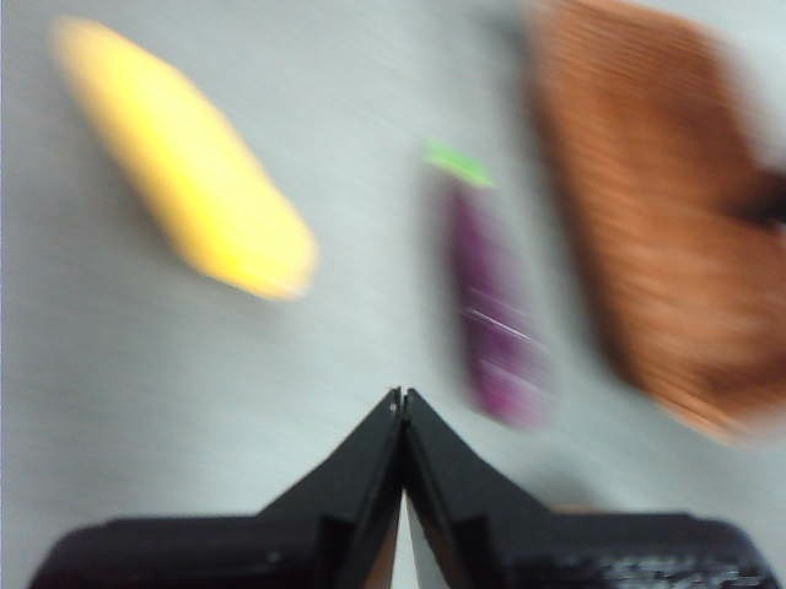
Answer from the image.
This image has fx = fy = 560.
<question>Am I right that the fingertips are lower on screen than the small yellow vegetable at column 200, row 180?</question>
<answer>yes</answer>
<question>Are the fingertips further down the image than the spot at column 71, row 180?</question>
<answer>yes</answer>
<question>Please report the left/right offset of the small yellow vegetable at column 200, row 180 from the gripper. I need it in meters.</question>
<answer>left 0.094</answer>
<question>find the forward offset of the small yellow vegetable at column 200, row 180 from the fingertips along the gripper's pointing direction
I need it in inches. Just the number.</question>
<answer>5.9</answer>
